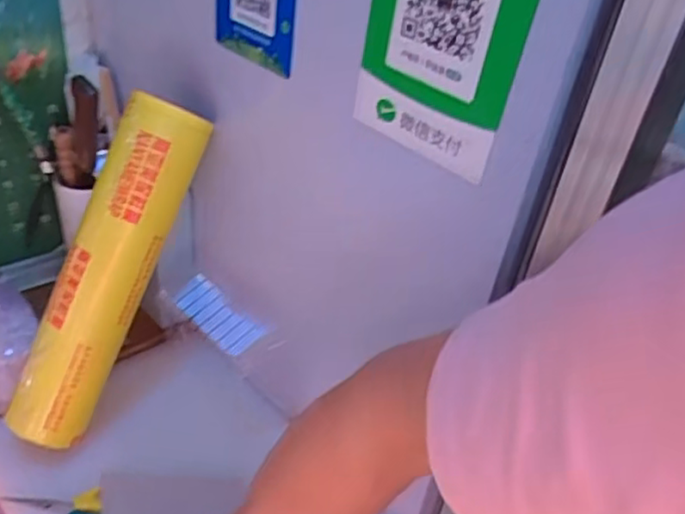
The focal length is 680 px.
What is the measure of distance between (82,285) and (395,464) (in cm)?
37.0

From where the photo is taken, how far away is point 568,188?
1.449 feet

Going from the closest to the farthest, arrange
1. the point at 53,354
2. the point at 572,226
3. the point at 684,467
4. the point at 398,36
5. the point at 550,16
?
the point at 684,467, the point at 550,16, the point at 572,226, the point at 398,36, the point at 53,354

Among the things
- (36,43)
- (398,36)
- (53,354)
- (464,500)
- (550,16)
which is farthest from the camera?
(36,43)

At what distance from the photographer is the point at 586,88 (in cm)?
41.0

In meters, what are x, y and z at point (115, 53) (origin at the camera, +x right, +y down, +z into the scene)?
(-0.348, -0.310, 1.012)

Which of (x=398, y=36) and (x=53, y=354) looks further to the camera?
(x=53, y=354)

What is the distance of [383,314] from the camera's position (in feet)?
3.640

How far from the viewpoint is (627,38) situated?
38.6cm

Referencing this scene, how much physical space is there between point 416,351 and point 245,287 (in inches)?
21.80

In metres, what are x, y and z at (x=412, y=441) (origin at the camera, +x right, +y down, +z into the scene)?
(0.040, 0.112, 0.419)

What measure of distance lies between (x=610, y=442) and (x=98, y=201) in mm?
522

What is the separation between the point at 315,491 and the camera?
0.458 meters

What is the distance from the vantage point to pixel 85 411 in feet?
2.203

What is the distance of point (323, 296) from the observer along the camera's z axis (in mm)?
1061

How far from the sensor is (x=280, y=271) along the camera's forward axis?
1001mm

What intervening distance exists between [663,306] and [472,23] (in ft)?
0.907

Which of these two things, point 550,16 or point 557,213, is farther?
point 557,213

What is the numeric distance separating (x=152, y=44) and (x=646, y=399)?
2.943 feet

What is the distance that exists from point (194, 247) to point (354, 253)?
0.265 metres

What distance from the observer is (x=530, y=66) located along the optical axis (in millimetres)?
413

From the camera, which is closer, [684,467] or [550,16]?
[684,467]

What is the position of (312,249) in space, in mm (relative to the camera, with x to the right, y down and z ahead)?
(-48, -10, 1005)
